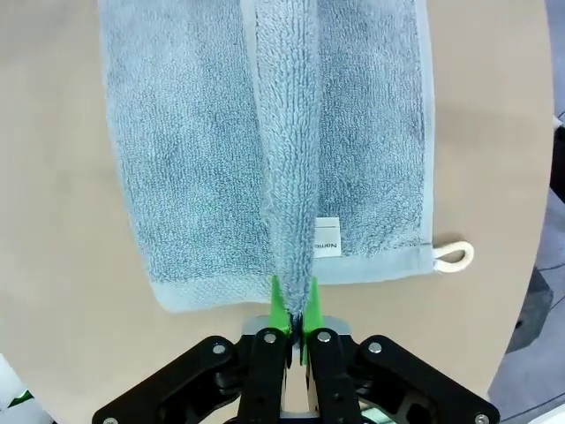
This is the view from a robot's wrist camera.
Of pixel (77, 276) and the white label at (326, 237), the camera is farther from pixel (77, 276).
Pixel (519, 368) appears at a camera distance of 146.9 cm.
From the look of it, pixel (387, 81) is 14.6 cm from the camera.
Pixel (519, 368) lies at a distance from the white label at (326, 237) of about 217.4 cm.
The scene depth at pixel (137, 184) is 17.6 cm.
The 3D distance between pixel (488, 106) and pixel (47, 53) comes to 27.0 cm.
Pixel (333, 133) has a depth from the camera of 15.7 cm.
Going straight from pixel (387, 81) to pixel (77, 276) covers 24.8 cm.
